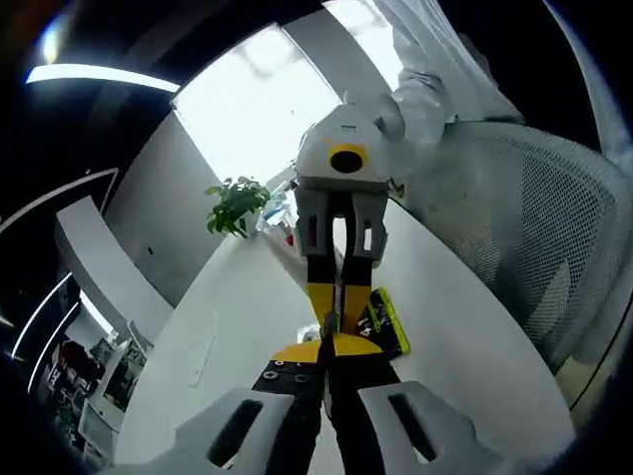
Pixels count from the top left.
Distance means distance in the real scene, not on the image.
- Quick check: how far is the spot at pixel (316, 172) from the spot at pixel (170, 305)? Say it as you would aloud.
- Eleven feet
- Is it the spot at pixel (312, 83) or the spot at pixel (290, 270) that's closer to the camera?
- The spot at pixel (290, 270)
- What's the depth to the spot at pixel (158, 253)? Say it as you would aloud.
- Nine feet
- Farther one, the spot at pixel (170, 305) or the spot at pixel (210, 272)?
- The spot at pixel (170, 305)
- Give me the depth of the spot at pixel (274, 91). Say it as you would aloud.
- Seven feet
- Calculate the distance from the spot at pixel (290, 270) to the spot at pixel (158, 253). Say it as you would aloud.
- Eleven feet
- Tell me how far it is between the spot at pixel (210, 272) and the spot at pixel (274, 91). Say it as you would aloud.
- Seven feet
